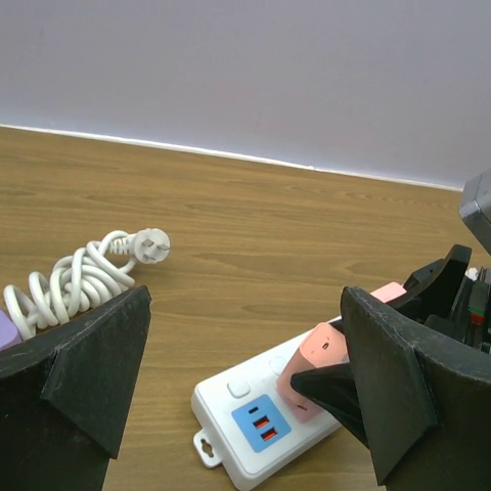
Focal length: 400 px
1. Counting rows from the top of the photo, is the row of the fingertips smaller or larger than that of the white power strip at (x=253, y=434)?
smaller
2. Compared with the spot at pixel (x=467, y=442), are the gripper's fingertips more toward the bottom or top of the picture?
top
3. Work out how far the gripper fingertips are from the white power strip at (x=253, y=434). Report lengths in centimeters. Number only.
17.3
